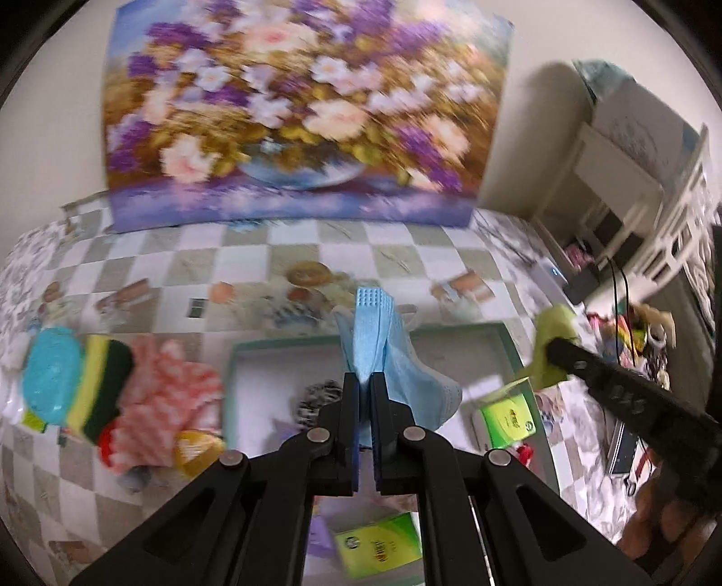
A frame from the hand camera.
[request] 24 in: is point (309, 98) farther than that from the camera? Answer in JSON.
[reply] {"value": false}
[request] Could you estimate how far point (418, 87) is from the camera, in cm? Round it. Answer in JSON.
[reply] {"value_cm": 27}
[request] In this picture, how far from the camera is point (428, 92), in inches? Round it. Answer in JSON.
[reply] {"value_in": 11}
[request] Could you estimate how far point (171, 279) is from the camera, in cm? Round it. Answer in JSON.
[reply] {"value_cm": 28}
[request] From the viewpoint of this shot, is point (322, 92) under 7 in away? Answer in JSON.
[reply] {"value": false}
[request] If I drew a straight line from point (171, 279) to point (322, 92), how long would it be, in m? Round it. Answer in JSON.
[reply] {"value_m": 0.30}
